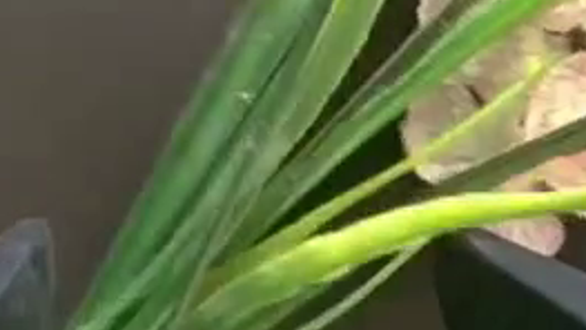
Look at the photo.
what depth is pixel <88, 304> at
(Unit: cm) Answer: Roughly 12.8 cm.
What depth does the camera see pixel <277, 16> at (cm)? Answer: Roughly 12.0 cm.
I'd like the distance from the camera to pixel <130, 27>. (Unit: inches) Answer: Roughly 5.2 in.
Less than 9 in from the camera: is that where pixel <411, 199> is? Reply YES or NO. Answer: YES.
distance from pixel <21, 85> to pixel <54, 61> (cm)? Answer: Roughly 0.9 cm.
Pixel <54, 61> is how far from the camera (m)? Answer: Roughly 0.135 m.
